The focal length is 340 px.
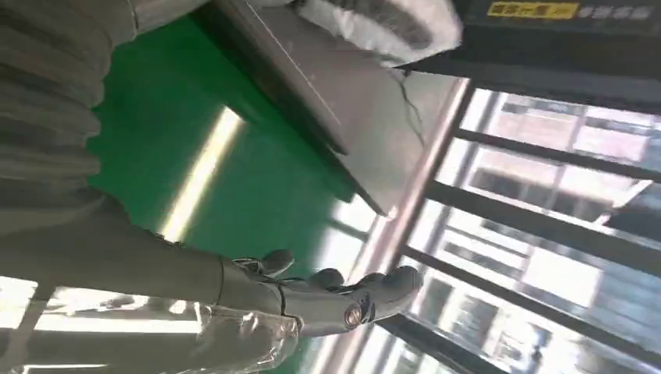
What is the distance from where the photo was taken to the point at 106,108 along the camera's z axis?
29.5cm

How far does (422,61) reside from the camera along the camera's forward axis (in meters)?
0.455
